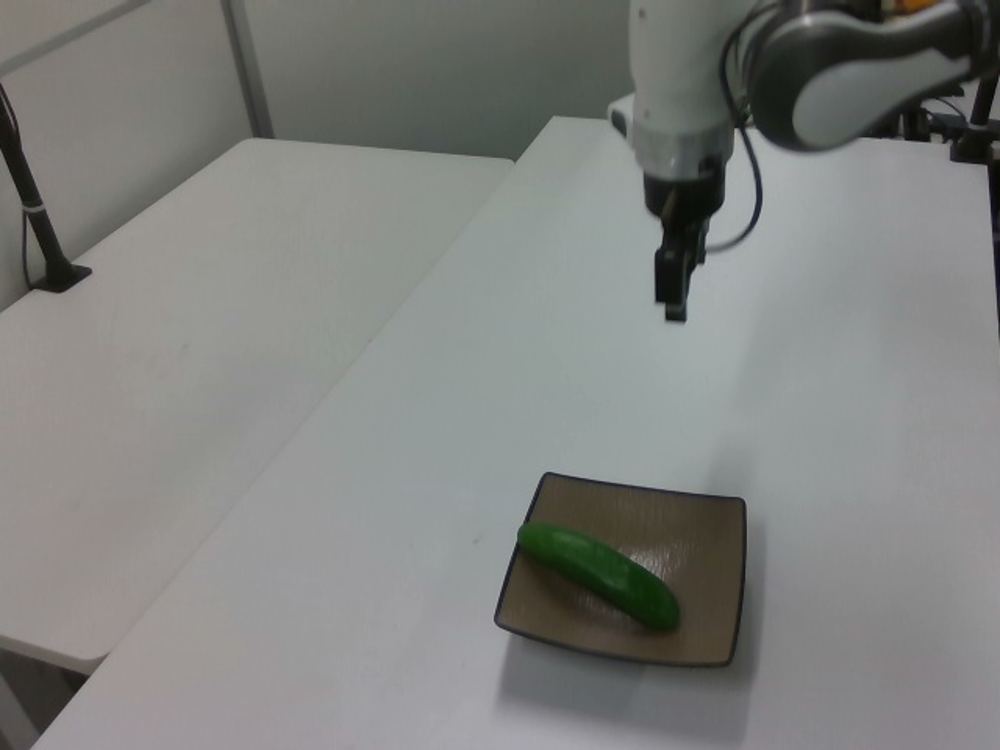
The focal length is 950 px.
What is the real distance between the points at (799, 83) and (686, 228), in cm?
21.6
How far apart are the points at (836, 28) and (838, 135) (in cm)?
7.6
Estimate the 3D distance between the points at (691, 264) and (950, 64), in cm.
28.8
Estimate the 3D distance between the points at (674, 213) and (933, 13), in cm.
26.8
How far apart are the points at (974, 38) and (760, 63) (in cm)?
15.0
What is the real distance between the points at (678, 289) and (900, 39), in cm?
29.2
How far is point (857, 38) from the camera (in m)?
0.69
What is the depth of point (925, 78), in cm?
70.7
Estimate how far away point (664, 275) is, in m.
0.90
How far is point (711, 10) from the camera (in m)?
0.74
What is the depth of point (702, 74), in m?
0.77
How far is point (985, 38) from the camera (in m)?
0.69
